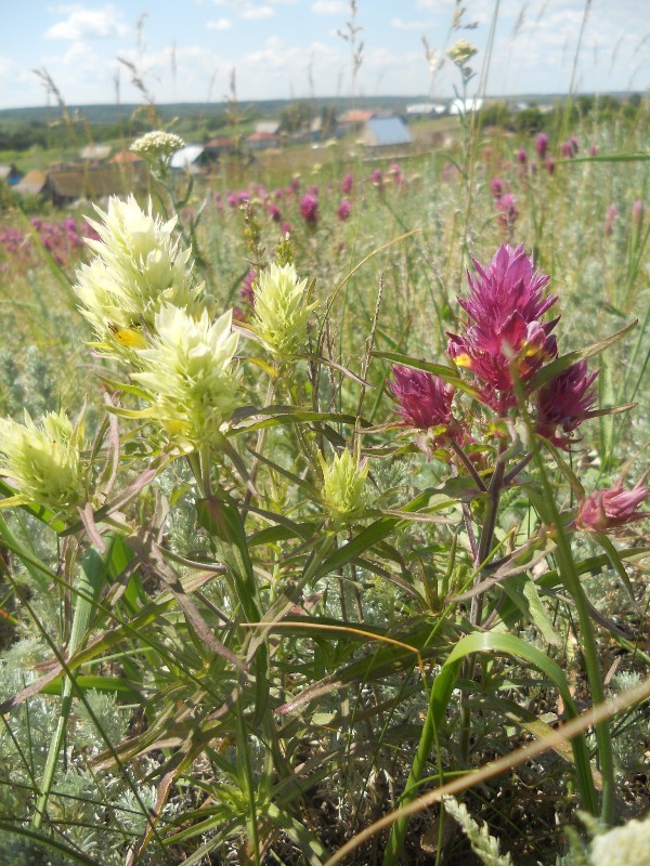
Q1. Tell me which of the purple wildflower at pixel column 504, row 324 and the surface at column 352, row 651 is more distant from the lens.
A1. the surface at column 352, row 651

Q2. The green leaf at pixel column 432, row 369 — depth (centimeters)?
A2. 37.7 cm

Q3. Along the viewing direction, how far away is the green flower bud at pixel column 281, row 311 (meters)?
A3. 0.423 m

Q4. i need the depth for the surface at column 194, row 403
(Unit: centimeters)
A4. 35.5 cm

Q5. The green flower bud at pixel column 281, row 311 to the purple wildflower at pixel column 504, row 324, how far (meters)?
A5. 0.104 m

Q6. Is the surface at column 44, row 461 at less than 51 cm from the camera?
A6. yes

